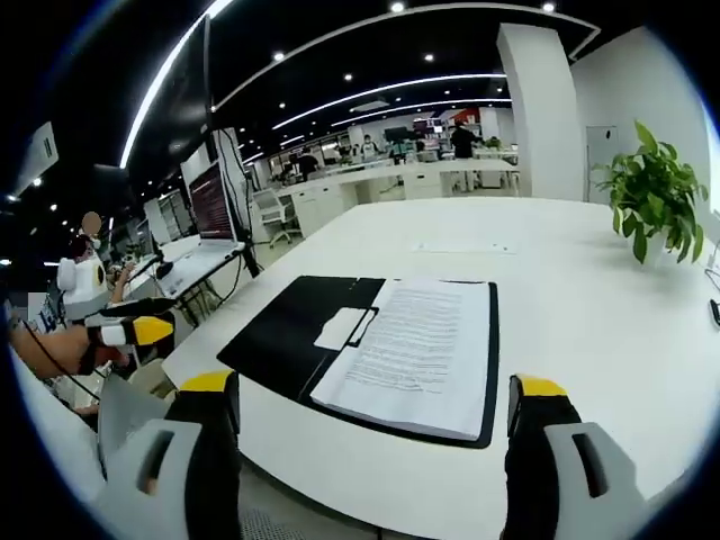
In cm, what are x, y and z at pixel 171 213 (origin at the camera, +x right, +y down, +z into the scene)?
(-485.1, -152.8, 417.2)

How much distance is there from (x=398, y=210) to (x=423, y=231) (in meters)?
0.300

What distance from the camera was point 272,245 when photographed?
11.041 ft

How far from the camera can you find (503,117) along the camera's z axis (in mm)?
4852

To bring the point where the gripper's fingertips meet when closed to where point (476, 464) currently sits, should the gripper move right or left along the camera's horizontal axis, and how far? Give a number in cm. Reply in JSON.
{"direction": "right", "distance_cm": 10.5}

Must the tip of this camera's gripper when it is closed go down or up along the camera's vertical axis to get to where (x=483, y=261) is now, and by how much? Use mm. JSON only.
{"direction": "up", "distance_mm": 94}

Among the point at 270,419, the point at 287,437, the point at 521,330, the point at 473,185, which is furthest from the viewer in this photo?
the point at 473,185

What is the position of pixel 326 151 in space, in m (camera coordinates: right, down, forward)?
(-1.159, -3.373, 5.764)

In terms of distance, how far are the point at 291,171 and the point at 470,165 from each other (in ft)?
14.368

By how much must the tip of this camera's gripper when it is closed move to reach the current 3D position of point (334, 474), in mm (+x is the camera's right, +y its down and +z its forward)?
(-42, 153, 63)

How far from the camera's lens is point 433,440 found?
0.676ft

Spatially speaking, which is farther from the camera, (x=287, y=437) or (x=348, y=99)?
(x=348, y=99)

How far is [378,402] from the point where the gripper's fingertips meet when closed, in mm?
158

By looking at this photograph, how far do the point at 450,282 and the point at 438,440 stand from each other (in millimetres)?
304

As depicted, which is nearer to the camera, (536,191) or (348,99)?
(536,191)

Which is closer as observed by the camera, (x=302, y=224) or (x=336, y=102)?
(x=302, y=224)

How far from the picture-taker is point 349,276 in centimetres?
57.4

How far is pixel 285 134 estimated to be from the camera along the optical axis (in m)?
5.173

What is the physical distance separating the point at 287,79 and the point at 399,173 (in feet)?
10.314

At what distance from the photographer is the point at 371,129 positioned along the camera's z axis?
18.975ft

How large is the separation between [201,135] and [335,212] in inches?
96.82

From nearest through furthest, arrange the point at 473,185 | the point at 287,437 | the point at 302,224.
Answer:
the point at 287,437 < the point at 302,224 < the point at 473,185

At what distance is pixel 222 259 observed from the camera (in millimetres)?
530

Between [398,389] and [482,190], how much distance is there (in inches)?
190.25

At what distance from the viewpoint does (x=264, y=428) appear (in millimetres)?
249

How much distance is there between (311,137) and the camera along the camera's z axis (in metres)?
5.470

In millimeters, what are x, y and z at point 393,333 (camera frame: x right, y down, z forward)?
(37, 90, 359)
